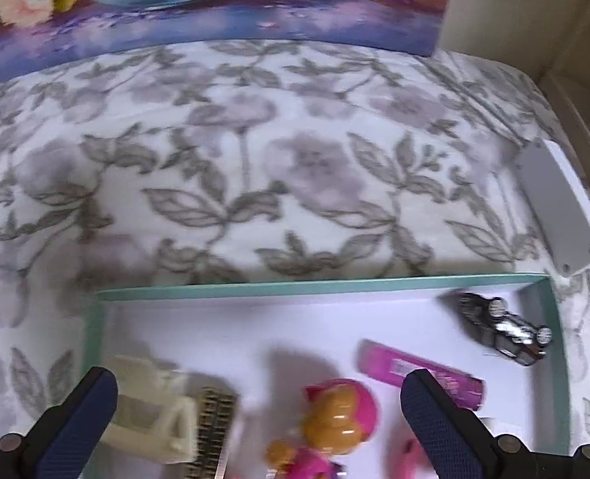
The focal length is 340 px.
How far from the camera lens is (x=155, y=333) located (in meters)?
0.18

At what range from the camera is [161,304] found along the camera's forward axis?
17.8 cm

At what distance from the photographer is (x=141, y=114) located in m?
0.25

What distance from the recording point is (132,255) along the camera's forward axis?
19.6 centimetres

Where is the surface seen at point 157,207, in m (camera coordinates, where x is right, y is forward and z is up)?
(-0.092, 0.217, 0.023)

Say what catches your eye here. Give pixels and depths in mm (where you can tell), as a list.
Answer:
- cream toy [153, 415]: 131 mm
- white flat box [559, 211]
- teal-rimmed tray [306, 289]: 178 mm
- toy car [504, 329]: 173 mm
- pink tube [387, 361]: 177 mm

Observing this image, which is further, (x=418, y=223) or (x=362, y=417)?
(x=418, y=223)

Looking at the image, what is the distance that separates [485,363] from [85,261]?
273 millimetres

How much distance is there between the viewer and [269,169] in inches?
9.34

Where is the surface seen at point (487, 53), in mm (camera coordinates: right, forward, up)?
(282, 383, 270)

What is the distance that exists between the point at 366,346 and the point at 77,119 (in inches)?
11.63

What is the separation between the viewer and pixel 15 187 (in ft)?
0.68

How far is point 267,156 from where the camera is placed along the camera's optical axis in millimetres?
242

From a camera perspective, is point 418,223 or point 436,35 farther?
point 436,35

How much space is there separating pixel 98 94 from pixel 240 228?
204 millimetres

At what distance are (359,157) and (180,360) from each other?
18.7cm

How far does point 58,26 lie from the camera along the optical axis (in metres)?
0.25

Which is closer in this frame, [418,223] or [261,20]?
[418,223]
